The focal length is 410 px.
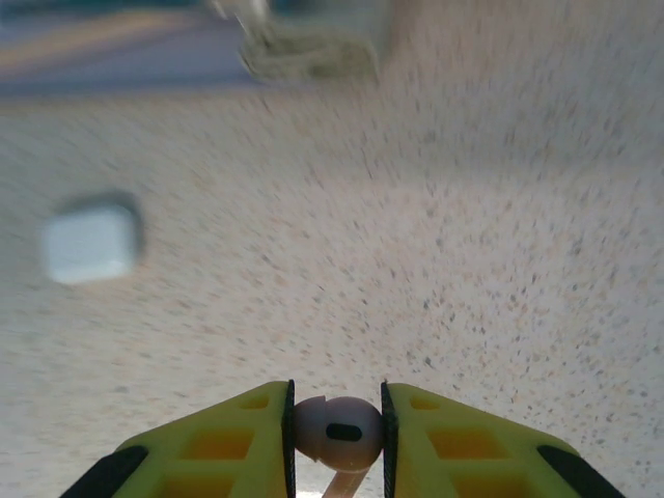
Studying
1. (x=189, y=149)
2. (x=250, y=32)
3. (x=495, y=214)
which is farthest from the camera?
(x=189, y=149)

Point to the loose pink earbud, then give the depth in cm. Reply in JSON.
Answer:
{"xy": [334, 432], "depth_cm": 8.2}

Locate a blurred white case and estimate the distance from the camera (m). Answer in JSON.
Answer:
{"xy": [91, 244], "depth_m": 0.240}

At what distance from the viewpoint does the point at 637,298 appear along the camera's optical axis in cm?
21.7

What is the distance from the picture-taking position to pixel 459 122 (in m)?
0.235

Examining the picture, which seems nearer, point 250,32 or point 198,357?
point 250,32

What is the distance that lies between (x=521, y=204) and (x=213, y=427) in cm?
21.0

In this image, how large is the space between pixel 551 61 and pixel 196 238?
233 millimetres

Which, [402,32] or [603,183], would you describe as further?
[402,32]

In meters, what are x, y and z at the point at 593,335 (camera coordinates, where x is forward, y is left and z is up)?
(0.218, -0.141, -0.045)

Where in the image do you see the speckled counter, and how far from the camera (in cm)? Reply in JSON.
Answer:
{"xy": [467, 260], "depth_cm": 23.0}

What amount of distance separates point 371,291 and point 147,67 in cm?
20.1

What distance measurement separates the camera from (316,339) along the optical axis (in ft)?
0.782

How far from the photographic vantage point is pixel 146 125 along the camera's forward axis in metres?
0.261

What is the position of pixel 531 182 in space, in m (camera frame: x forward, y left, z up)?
(0.228, -0.112, 0.040)

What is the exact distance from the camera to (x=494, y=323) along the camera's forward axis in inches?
8.88

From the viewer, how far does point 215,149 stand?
25.4 centimetres

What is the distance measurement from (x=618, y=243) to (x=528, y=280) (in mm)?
52

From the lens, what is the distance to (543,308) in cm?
22.3

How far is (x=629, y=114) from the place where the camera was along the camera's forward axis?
0.731 ft
